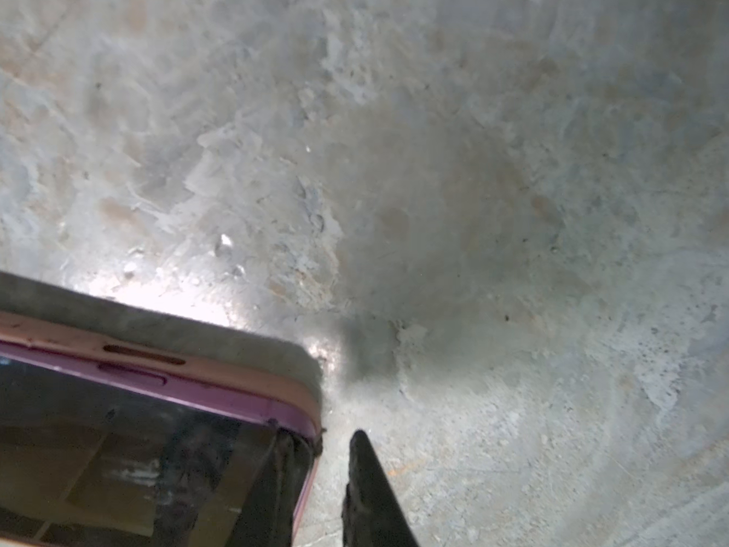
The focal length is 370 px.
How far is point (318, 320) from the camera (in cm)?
10.3
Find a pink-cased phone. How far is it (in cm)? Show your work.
Location: (239, 392)
Edges: (46, 369), (58, 324)
Size in pixels = sqrt((58 - 46)^2 + (369 - 324)^2) = 47 px
Actual size: about 1.2 cm
Depth = focal length * actual size / size in pixels = 370 * 1.2 / 47 = 9.4 cm
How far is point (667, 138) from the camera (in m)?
0.088
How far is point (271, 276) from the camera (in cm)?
9.9
